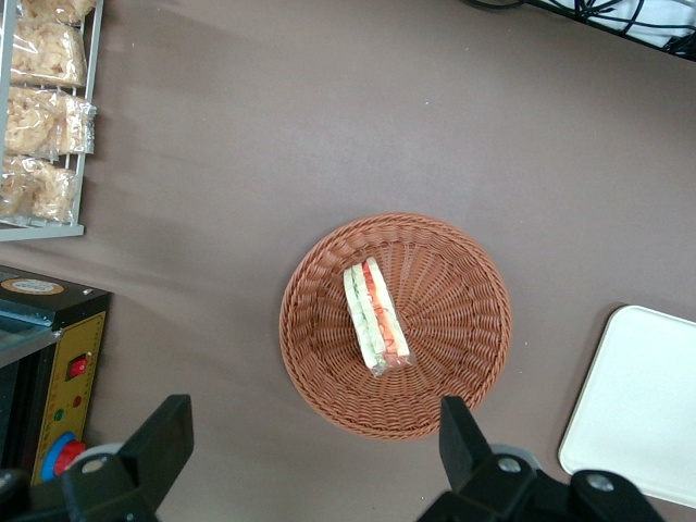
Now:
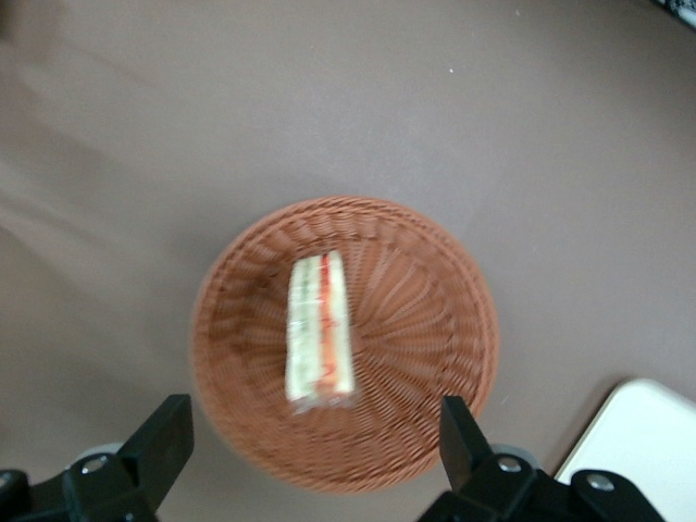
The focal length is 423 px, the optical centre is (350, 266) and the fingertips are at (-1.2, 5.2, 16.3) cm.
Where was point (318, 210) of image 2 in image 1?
[353, 231]
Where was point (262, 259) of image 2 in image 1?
[318, 275]
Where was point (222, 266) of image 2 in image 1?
[294, 287]
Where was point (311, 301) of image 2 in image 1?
[364, 298]
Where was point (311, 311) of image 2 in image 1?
[365, 304]
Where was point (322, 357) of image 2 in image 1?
[382, 334]
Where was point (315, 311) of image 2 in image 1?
[369, 304]
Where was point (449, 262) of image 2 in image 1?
[458, 246]
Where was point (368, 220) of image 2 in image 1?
[390, 229]
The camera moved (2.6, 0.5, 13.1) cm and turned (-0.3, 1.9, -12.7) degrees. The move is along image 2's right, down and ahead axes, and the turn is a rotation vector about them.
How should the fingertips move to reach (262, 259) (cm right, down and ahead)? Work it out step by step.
Match in image 1: (318, 275)
Lens distortion: small
Corrected for the turn = (318, 275) rotated by (0.3, -1.9, 12.7) degrees = (303, 264)
Parallax in x = 303 - 262 = 41 px
Pixels from centre = 303 - 350 = -47 px
Depth = (focal length × move right - pixels from centre × move ahead) / parallax = (423 × 2.6 - (-47) × 13.1) / 41 = (1099.8 - (-615.7)) / 41 = 1715.5 / 41 = 41.8 cm
Right of the camera = (x - centre x) × depth / focal length = (262 - 350) × 41.8 / 423 = -8.7 cm
Down from the camera = (y - centre y) × depth / focal length = (259 - 266) × 41.8 / 423 = -0.7 cm
Offset = (right, down, depth) - fingertips = (-8.7, -0.7, 41.8) - (-1.2, 5.2, 16.3) = (-7.5, -5.9, 25.5) cm
Between the fingers? no
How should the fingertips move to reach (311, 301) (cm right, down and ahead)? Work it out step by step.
Match in image 1: (364, 298)
Lens distortion: small
Corrected for the turn = (364, 298) rotated by (0.3, -1.9, 12.7) degrees = (343, 297)
Parallax in x = 343 - 311 = 32 px
Pixels from centre = 343 - 350 = -7 px
Depth = (focal length × move right - pixels from centre × move ahead) / parallax = (423 × 2.6 - (-7) × 13.1) / 32 = (1099.8 - (-91.7)) / 32 = 1191.5 / 32 = 37.2 cm
Right of the camera = (x - centre x) × depth / focal length = (311 - 350) × 37.2 / 423 = -3.4 cm
Down from the camera = (y - centre y) × depth / focal length = (301 - 266) × 37.2 / 423 = 3.1 cm
Offset = (right, down, depth) - fingertips = (-3.4, 3.1, 37.2) - (-1.2, 5.2, 16.3) = (-2.2, -2.1, 20.9) cm
Between the fingers? no
